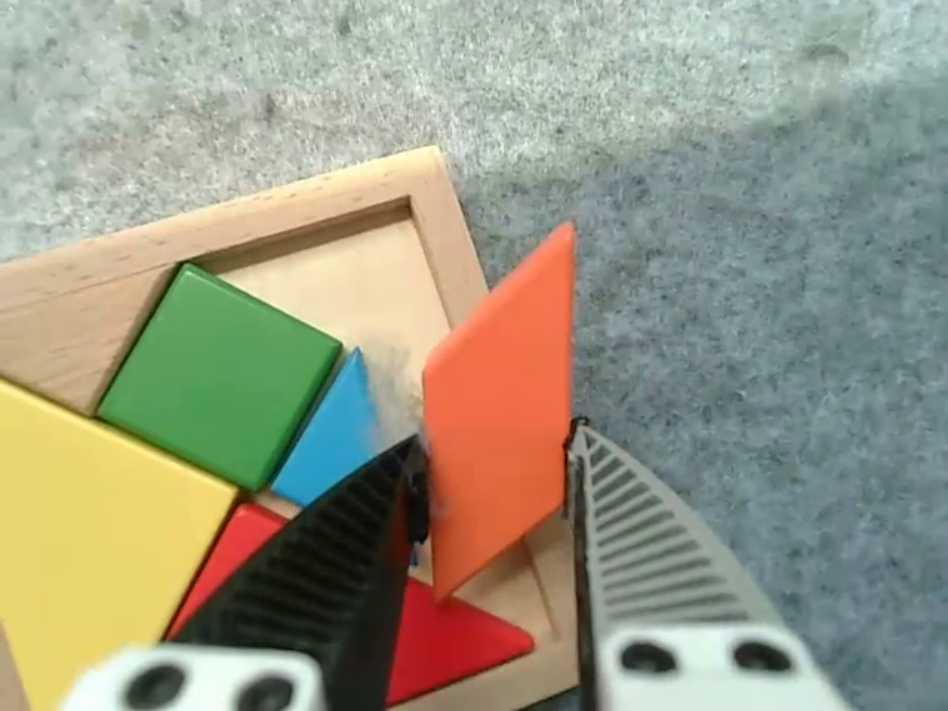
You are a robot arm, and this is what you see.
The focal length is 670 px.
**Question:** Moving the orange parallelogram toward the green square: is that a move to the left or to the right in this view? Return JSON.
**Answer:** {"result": "left"}

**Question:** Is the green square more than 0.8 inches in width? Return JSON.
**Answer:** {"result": true}

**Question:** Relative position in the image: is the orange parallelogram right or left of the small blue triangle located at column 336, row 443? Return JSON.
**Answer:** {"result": "right"}

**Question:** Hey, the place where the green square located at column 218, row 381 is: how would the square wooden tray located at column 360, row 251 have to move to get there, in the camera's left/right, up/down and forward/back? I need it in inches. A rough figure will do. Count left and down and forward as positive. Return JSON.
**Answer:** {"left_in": 1, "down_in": 1, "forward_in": -1}

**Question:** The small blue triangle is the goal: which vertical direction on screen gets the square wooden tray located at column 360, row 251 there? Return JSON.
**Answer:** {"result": "down"}

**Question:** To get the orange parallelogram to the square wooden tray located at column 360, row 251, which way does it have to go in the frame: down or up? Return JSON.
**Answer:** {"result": "up"}

